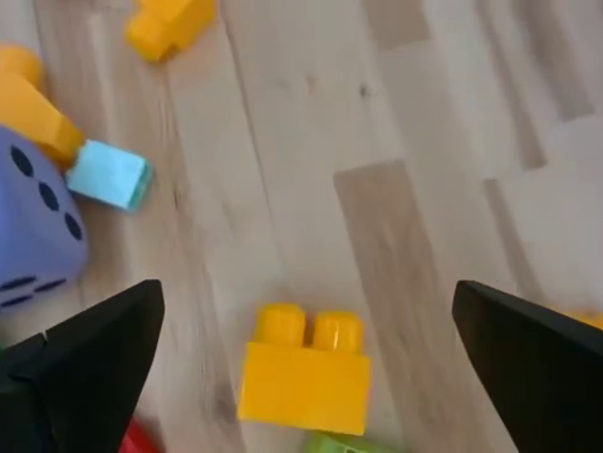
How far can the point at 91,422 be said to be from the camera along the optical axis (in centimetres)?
7.1

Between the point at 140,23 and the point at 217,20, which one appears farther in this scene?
the point at 217,20

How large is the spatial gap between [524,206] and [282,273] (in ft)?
0.509

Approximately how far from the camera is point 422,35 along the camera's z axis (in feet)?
0.905

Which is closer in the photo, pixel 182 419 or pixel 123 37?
pixel 182 419

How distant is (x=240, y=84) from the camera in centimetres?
26.2

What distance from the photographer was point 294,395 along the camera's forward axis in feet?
0.652

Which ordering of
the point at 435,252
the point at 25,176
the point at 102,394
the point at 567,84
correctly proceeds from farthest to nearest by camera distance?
the point at 567,84, the point at 435,252, the point at 25,176, the point at 102,394

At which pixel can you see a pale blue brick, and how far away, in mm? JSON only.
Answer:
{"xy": [108, 175], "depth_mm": 230}

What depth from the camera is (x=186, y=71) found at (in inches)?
10.30

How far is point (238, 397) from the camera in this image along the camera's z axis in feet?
0.747

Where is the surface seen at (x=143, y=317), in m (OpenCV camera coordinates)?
(-0.036, 0.021, 0.092)

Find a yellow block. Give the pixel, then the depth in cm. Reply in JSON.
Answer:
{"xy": [305, 375], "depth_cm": 20.1}

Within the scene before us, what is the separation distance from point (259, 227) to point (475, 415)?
0.164m

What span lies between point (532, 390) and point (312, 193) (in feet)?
0.597

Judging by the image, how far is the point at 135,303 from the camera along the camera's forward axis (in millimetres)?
87

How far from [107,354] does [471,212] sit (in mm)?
231

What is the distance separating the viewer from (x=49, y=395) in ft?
0.195

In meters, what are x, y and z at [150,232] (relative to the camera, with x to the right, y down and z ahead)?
(-0.092, 0.003, 0.241)
